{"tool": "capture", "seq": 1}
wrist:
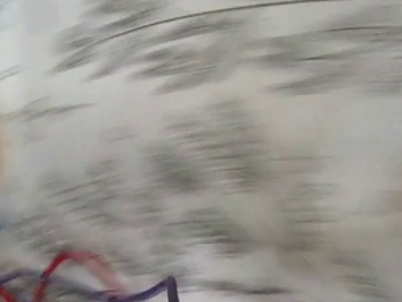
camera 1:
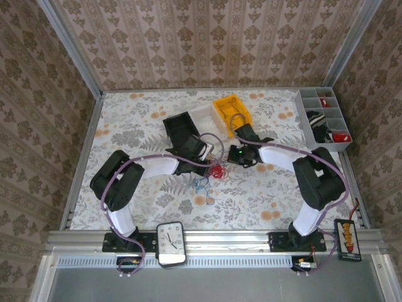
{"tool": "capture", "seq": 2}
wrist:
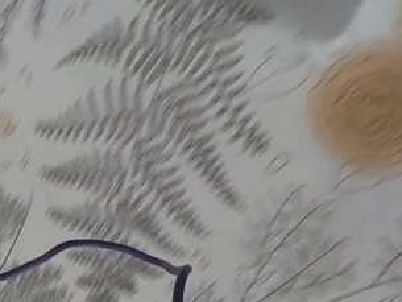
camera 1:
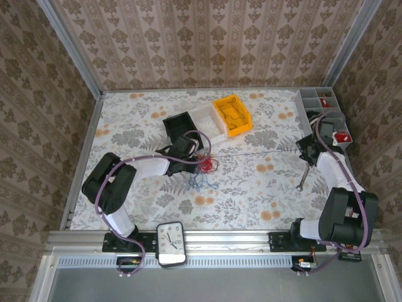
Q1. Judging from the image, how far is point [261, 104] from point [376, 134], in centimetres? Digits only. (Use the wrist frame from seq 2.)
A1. 3.9

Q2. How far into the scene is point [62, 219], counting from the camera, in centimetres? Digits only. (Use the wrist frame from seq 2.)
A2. 22.0

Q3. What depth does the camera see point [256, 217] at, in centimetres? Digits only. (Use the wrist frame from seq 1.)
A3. 11.1

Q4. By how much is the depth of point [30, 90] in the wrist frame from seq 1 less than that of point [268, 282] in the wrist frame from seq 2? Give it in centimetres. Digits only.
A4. 5.3

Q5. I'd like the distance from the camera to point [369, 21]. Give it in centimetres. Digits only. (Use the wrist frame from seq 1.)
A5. 9.7

